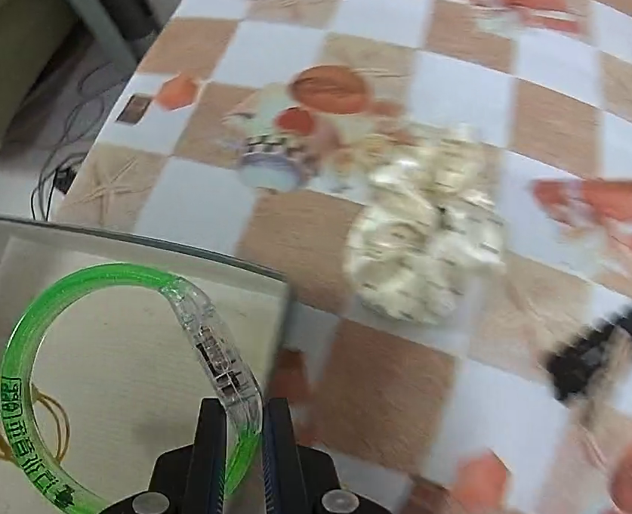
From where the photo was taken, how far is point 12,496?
20.5 centimetres

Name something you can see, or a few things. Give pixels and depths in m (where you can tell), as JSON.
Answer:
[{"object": "black clip", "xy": [604, 348], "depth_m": 0.210}, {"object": "translucent green bangle", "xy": [26, 356]}, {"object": "cream scrunchie", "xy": [426, 227], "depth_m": 0.229}]

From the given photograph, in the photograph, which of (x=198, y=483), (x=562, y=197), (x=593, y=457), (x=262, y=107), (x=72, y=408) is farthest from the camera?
(x=262, y=107)

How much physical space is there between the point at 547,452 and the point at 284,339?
152mm

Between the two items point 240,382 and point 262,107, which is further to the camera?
point 262,107

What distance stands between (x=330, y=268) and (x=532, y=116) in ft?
0.55

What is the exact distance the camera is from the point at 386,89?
0.931 feet

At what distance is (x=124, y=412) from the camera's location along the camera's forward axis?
22.0 centimetres

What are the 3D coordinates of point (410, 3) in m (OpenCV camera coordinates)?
(0.077, -0.190, 0.308)

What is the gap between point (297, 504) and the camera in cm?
7.5

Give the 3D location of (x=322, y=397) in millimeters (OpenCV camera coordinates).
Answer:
(4, 69, 224)

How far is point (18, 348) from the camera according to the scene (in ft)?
0.41

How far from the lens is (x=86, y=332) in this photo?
23.9 cm

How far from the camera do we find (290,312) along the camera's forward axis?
0.24 m

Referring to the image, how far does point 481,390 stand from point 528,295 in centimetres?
5.7

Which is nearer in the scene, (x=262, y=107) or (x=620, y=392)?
(x=620, y=392)

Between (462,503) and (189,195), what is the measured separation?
0.751ft

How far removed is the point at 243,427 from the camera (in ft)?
0.39
